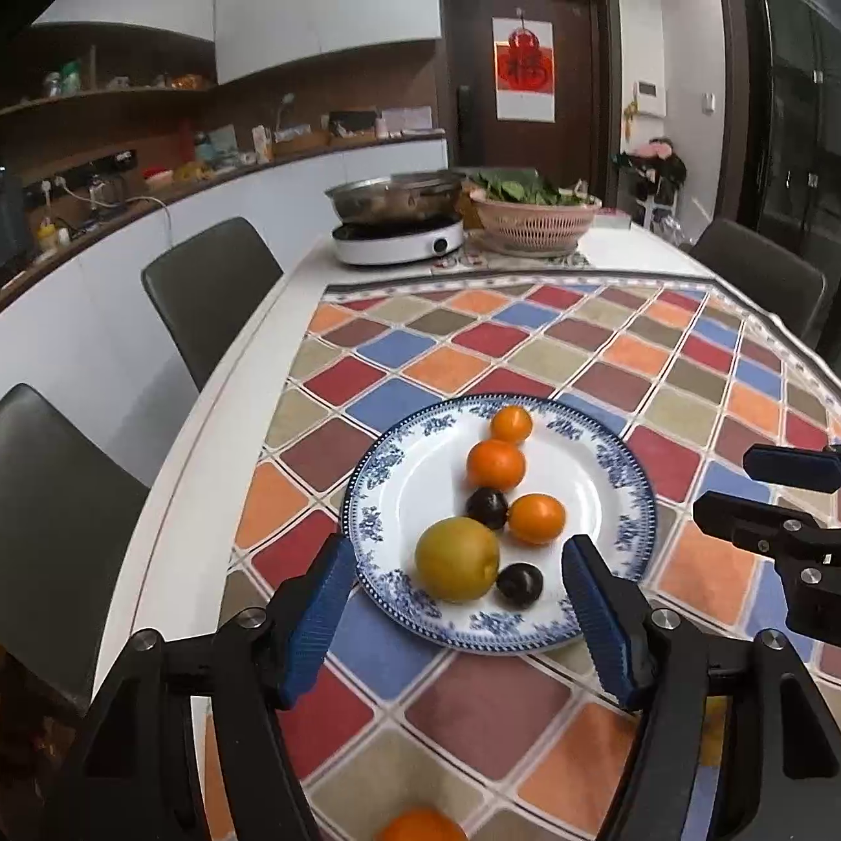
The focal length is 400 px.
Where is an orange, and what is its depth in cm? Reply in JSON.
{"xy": [496, 465], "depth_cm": 26.2}
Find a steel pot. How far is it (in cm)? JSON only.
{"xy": [414, 196], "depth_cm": 54.7}
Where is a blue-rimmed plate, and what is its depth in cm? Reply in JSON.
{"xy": [410, 480], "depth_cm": 29.2}
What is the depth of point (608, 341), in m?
0.434
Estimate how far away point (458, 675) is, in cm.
19.3
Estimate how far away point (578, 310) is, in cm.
49.2
